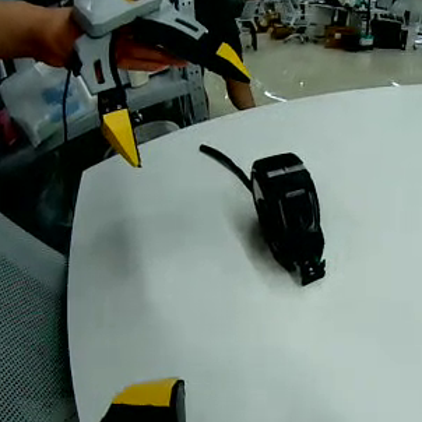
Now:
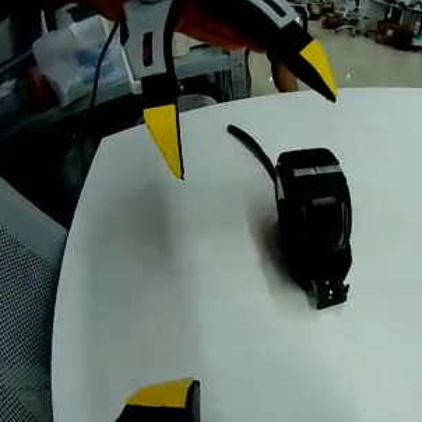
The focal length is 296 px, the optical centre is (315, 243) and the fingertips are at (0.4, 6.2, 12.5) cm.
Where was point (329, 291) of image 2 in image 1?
[309, 269]
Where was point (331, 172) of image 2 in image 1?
[298, 170]
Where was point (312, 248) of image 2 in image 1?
[290, 234]
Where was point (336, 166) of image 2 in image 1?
[301, 165]
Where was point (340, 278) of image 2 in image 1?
[317, 257]
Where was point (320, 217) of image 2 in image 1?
[294, 207]
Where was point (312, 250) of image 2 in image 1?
[291, 236]
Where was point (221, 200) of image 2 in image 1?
[203, 209]
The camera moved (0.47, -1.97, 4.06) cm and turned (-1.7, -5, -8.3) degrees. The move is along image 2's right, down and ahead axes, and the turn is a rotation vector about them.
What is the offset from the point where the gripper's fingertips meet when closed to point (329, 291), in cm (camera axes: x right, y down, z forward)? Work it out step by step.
Match in image 1: (309, 269)
Lens distortion: small
With the camera's turn undone = (309, 269) rotated by (1.7, 5, 8.3) degrees = (332, 261)
Shift in y = 261 - 291 = -30 px
Pixels from centre = 261 - 243 = 18 px
Depth = (focal length * move down - pixels from centre * move ahead) / shift = (296 * (-1.97) - 18 * 4.06) / (-30) = (-583.12 - 73.08) / (-30) = -656.2 / (-30) = 21.9 cm
Right of the camera = (x - centre x) * depth / focal length = (329 - 315) * 21.9 / 296 = 1.0 cm
Down from the camera = (y - centre y) * depth / focal length = (291 - 243) * 21.9 / 296 = 3.6 cm
Offset = (right, down, depth) - fingertips = (1.0, 3.6, 21.9) - (0.4, 6.2, 12.5) = (0.6, -2.6, 9.4) cm
Would closing now pinch that exact spot? no
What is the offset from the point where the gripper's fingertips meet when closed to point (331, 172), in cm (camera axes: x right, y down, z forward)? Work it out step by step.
Match in image 1: (298, 170)
Lens distortion: too large to triangulate
Depth by eye ≈ 19.6 cm
Right of the camera = (x - centre x) * depth / focal length = (331 - 315) * 19.6 / 296 = 1.1 cm
Down from the camera = (y - centre y) * depth / focal length = (172 - 243) * 19.6 / 296 = -4.7 cm
Offset = (right, down, depth) - fingertips = (1.1, -4.7, 19.6) - (0.4, 6.2, 12.5) = (0.7, -10.9, 7.1) cm
Would closing now pinch that exact spot? no
